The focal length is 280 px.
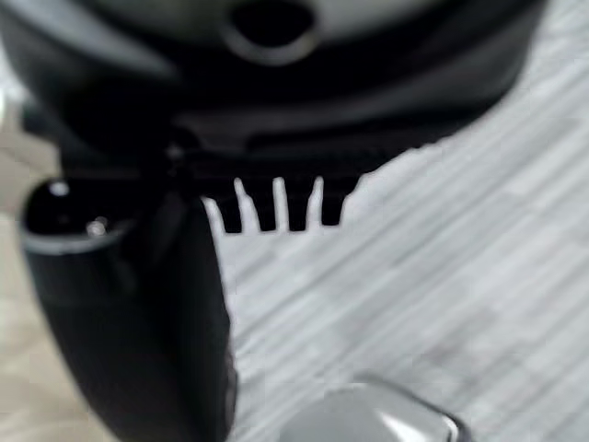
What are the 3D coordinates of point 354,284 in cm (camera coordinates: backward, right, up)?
(-70.8, 15.5, -13.7)

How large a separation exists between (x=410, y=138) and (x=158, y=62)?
1.98 inches

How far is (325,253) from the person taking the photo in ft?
2.507

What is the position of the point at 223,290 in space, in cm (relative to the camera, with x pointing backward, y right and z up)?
(-8.1, -2.1, -1.8)

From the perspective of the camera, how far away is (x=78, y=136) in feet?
0.171

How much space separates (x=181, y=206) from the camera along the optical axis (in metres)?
0.061

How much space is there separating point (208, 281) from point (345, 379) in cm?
65.0

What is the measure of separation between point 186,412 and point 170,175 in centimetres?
5.8

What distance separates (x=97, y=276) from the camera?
48mm

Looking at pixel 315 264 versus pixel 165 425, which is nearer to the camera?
pixel 165 425

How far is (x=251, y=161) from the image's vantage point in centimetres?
6.2

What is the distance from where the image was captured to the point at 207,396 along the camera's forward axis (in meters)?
0.072

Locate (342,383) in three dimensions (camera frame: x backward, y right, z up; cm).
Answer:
(-61.8, 10.9, -34.0)

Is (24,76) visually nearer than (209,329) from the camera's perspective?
Yes

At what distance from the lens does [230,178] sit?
70 millimetres

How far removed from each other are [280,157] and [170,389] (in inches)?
2.29

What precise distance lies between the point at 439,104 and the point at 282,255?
75.6cm

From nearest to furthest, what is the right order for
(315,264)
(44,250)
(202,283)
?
(44,250) → (202,283) → (315,264)

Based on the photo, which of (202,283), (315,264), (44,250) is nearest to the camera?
(44,250)

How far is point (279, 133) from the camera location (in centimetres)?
5.6

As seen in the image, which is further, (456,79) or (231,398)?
(231,398)

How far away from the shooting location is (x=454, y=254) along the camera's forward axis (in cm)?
66.4

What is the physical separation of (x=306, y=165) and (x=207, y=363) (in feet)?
0.181
